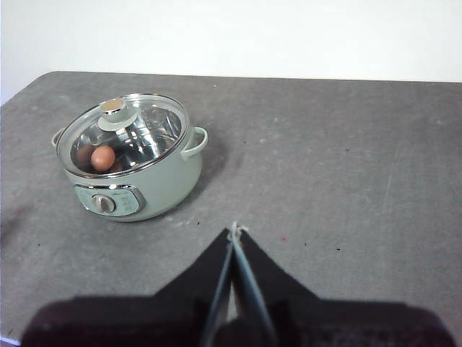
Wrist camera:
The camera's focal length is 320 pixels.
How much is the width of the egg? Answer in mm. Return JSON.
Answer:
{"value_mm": 50}
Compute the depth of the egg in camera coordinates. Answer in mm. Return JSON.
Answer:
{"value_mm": 628}
